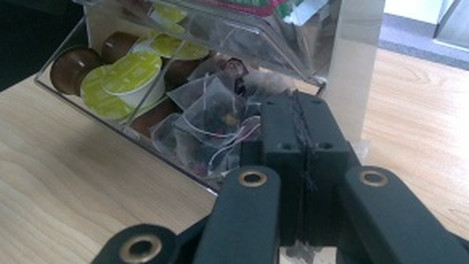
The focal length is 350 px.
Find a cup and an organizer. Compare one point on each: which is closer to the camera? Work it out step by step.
Cup: at (77, 60), depth ≈ 33.3 cm
Organizer: at (261, 16), depth ≈ 18.3 cm
Depths: 18.3 < 33.3
Closer: organizer
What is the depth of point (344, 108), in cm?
26.7
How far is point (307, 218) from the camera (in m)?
0.08
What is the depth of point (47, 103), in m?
0.42
